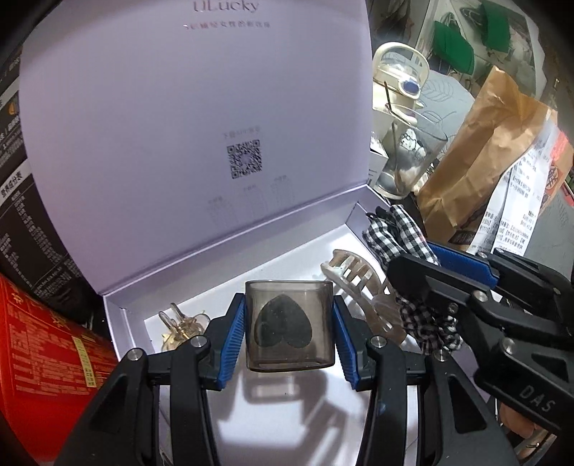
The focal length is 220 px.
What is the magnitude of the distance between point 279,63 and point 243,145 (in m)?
0.052

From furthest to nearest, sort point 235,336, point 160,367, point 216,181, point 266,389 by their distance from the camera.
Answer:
point 266,389, point 216,181, point 235,336, point 160,367

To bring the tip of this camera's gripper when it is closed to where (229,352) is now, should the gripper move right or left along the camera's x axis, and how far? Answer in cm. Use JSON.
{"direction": "left", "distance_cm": 2.2}

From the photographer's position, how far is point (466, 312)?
64 mm

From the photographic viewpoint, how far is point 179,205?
0.339ft

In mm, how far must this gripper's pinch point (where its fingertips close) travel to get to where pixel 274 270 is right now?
55

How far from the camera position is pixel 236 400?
0.403 feet

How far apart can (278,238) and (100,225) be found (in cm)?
12.1

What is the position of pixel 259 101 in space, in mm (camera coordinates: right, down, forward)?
(-14, -73, 97)

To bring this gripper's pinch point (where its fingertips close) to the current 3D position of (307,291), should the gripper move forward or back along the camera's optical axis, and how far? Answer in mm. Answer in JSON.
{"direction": "back", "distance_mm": 27}

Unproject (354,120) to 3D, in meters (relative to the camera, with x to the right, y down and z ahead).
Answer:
(0.050, -0.089, 0.138)

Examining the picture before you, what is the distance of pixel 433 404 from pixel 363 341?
4.0cm

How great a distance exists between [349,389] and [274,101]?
0.655ft

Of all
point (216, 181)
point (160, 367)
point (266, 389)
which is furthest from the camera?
point (266, 389)

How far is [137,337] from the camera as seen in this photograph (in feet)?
0.369

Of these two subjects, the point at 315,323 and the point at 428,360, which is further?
the point at 315,323

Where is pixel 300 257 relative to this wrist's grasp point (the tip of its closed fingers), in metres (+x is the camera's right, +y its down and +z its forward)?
(0.013, -0.021, 0.063)

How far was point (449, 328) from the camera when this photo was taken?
0.086 meters

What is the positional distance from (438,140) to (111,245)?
0.308m

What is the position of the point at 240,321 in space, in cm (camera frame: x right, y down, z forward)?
(-2.1, 3.6, 9.6)

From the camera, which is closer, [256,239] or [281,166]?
[281,166]

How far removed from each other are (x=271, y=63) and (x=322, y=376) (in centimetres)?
20.4

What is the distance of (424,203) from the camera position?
0.254 metres

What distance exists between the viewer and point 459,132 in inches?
6.66

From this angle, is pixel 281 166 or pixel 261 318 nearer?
pixel 261 318

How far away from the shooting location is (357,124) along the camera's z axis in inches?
5.56

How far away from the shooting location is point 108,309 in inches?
3.68
